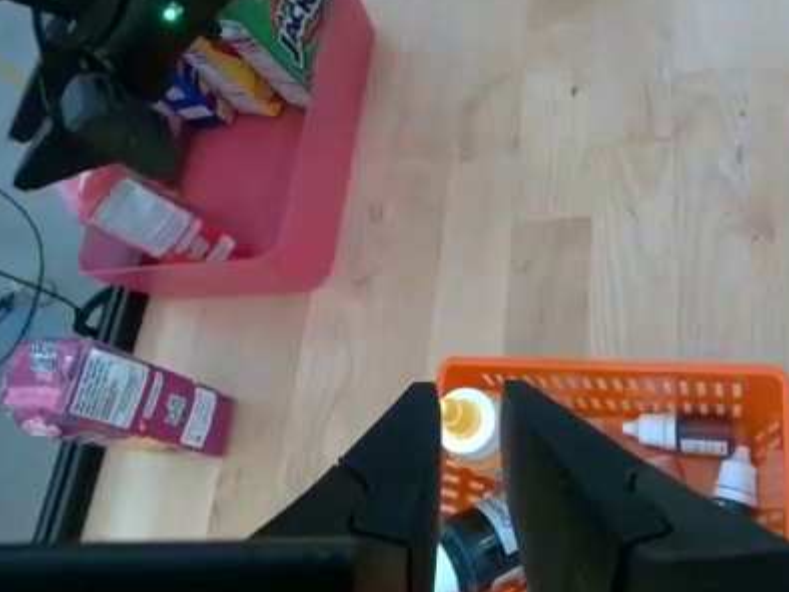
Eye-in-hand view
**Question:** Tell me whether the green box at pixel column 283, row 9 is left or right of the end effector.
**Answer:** Left

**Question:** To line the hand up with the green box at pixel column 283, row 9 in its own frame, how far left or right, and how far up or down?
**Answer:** Left by 3.7in, up by 3.4in

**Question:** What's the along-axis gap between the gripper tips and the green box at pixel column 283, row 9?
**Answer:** 15.0in

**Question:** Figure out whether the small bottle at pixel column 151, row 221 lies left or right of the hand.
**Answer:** Left

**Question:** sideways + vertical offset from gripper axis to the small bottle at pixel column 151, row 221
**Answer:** Left by 6.8in, down by 1.7in

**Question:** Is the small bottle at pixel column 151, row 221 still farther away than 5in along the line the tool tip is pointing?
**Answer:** Yes

